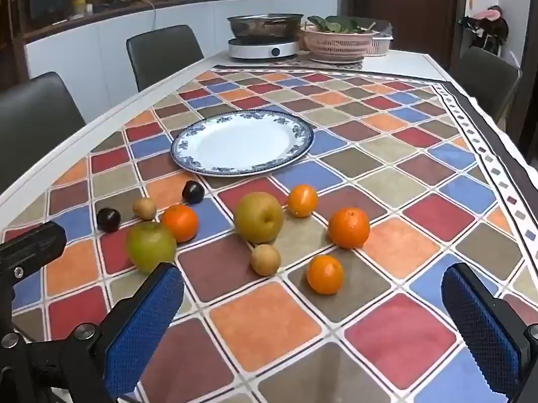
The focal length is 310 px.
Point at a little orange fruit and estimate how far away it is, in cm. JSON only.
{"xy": [323, 274], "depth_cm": 24.1}
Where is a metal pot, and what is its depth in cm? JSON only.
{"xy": [258, 29], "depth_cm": 91.5}
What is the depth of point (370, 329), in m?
0.22
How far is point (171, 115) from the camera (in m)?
0.58
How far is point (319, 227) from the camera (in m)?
0.32
